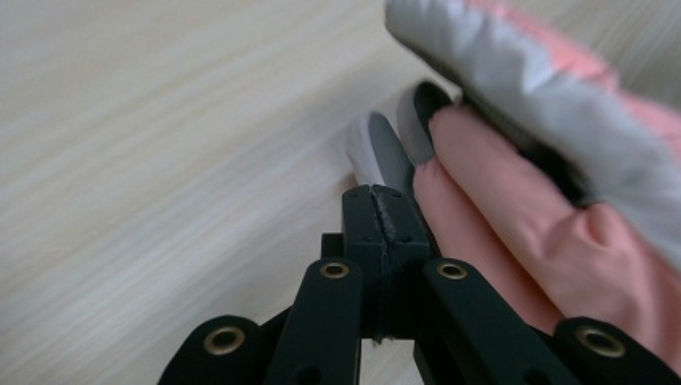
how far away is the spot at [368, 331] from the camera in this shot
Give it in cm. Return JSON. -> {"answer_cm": 8.0}
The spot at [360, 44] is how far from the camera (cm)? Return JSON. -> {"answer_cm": 22.4}
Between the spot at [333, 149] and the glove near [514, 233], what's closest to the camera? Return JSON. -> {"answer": "glove near [514, 233]"}
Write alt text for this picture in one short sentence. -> A robot gripper reaches down beside a padded glove lying on a pale wood-grain surface.
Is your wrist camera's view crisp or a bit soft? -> A bit soft and blurry
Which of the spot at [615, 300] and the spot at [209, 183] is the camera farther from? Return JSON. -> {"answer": "spot at [209, 183]"}
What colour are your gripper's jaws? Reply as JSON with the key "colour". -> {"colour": "black"}
